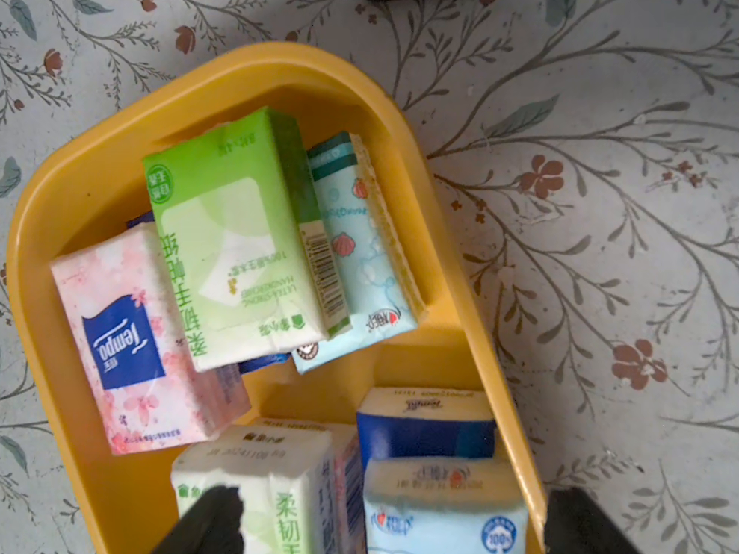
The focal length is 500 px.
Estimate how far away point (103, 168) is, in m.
0.185
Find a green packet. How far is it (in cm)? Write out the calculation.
Position in the image: (229, 184)
Edge pixels: (166, 259), (321, 217)
Apparent span = √((321 - 166)² + (259 - 217)²) = 161 px
Physical span ≈ 5.5 cm
Depth = focal length × physical span / apparent span = 500 × 5.5 / 161 = 17.1 cm
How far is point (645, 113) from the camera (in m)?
0.188
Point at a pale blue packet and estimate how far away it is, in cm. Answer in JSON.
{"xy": [444, 508], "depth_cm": 16.0}
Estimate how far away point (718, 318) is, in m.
0.188
